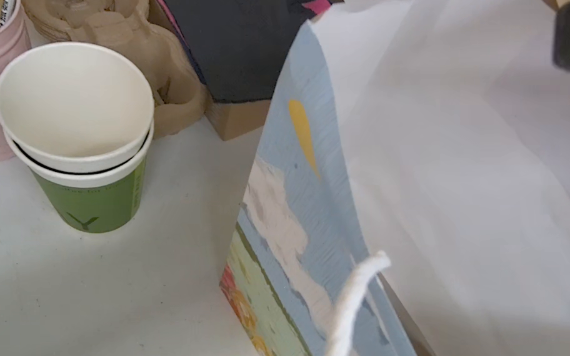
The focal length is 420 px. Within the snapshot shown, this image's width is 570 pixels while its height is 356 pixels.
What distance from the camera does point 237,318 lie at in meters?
0.35

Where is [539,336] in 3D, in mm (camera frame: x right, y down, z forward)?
(156, 91, 242)

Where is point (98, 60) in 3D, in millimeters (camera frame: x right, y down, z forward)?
(-123, -72, 292)

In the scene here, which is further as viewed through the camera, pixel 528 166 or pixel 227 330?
pixel 227 330

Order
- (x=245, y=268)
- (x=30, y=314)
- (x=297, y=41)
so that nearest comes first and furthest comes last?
(x=297, y=41) → (x=245, y=268) → (x=30, y=314)

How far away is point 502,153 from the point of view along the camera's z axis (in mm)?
212

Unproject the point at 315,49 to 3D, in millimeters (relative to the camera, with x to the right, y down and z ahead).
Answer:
(10, -38, 137)

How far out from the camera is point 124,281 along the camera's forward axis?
0.34 meters

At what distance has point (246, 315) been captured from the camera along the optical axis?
318 mm

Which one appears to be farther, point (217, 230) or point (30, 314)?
point (217, 230)

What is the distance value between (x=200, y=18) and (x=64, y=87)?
17.5 cm

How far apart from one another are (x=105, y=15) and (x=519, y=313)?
0.40m

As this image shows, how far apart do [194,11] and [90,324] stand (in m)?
0.29

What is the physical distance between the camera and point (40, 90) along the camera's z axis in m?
0.28

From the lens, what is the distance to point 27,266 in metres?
0.33

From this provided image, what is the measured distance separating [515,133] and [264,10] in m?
0.31

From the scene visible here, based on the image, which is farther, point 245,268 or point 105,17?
point 105,17

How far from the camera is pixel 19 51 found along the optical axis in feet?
1.04

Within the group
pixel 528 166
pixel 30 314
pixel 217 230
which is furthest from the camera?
pixel 217 230

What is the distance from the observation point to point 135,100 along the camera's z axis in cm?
28.9

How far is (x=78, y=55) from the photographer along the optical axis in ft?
0.94

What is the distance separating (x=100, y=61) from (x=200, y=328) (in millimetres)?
200

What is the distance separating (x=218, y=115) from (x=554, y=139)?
304mm
